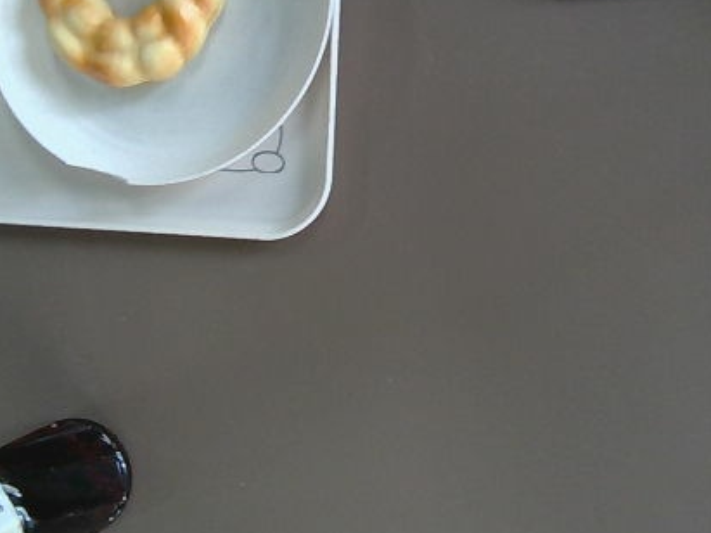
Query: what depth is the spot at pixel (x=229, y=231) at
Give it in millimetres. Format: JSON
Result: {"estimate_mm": 435}
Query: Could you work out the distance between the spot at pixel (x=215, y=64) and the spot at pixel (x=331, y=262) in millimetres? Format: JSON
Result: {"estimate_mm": 125}
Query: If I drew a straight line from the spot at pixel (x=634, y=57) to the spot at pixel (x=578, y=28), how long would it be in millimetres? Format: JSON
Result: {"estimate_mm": 31}
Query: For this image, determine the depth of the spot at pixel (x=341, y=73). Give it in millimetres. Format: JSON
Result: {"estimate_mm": 423}
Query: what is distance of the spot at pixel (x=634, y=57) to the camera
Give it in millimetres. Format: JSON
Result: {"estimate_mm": 390}
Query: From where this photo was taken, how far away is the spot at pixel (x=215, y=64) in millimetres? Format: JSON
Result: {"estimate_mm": 434}
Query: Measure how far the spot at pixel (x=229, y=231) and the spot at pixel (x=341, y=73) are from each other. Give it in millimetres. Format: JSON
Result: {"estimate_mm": 104}
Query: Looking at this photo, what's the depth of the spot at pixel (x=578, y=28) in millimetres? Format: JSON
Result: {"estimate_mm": 395}
